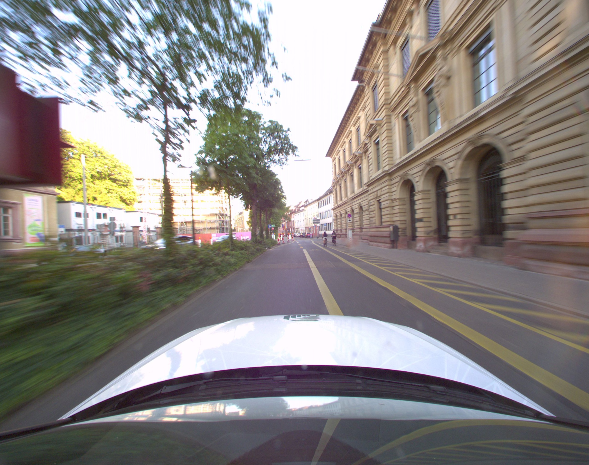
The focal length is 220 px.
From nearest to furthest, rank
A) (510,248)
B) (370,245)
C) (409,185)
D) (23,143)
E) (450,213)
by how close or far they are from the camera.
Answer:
(23,143), (510,248), (450,213), (409,185), (370,245)

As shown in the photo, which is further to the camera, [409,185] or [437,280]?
[409,185]

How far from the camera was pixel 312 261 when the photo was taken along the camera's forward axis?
11344 millimetres

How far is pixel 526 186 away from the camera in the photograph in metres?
6.97

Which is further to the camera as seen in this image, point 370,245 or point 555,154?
point 370,245

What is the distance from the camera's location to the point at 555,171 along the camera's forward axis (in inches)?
243

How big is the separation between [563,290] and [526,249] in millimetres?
2360

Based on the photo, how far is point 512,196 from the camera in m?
7.59

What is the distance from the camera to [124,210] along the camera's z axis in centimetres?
2950

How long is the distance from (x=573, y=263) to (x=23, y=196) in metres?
30.6

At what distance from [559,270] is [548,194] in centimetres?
212

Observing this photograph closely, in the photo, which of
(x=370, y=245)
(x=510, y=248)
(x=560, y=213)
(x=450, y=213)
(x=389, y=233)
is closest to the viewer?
(x=560, y=213)

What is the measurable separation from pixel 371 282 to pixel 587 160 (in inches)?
239

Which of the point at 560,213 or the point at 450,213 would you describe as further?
the point at 450,213

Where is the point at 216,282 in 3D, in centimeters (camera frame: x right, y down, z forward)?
(-260, 160, 696)

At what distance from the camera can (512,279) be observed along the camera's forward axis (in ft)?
19.9

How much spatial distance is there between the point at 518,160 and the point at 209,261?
11017 millimetres

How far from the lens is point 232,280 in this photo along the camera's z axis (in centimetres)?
721

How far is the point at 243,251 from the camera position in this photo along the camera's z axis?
11674mm

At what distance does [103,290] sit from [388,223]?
16.8m

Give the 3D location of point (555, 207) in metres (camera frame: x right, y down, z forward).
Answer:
(7.24, -0.66, 6.22)

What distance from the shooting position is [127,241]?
31.9 meters

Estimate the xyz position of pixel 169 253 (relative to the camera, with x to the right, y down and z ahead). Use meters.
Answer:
(-3.39, 0.57, 5.79)
